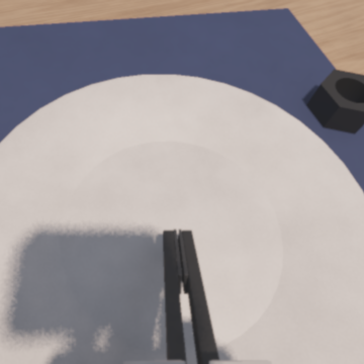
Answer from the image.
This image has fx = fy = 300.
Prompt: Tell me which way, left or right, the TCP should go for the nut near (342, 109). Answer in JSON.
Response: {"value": "right"}

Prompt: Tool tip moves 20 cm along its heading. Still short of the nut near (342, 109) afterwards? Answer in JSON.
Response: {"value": false}

